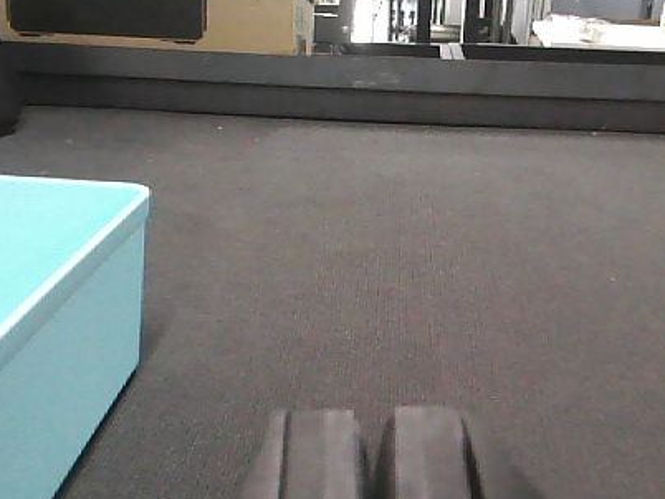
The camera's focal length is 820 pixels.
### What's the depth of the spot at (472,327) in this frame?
Looks like 0.516 meters.

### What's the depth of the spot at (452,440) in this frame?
Looks like 0.100 meters.

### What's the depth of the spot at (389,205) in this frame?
Looks like 0.743 meters.

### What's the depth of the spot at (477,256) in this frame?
Looks like 0.627 meters.

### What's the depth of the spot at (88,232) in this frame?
Looks like 0.449 meters.

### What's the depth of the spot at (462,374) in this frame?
Looks like 0.460 meters.

